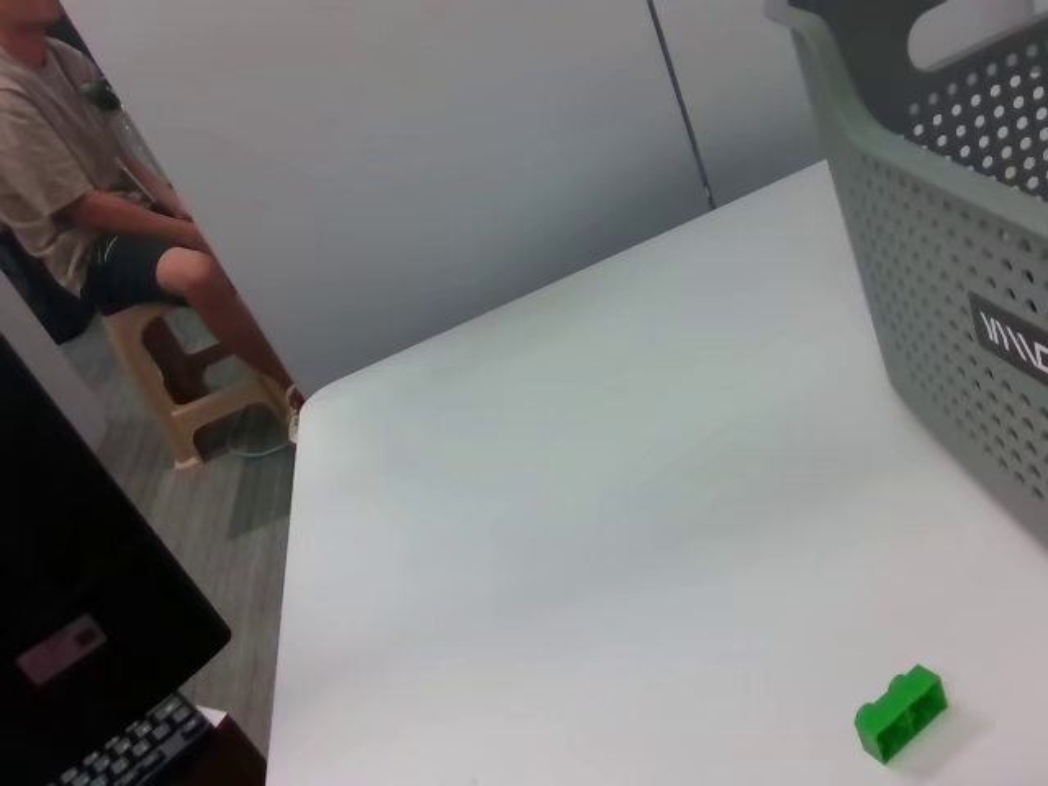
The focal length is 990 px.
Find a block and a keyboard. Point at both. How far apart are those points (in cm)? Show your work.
Block: pixel (901, 714), depth ≈ 33.0 cm
Keyboard: pixel (140, 744), depth ≈ 76.8 cm
Offset in the image plane ≈ 45.3 cm
Depth offset = 76.8 − 33.0 = 43.8 cm
Total distance = √(offset in the image plane² + depth offset²) = √(45.3² + 43.8²) = 63.0 cm
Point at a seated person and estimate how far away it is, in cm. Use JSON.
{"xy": [84, 182], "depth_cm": 209.6}
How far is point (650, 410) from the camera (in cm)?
55.3
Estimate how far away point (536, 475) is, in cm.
54.3
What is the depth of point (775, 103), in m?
0.76
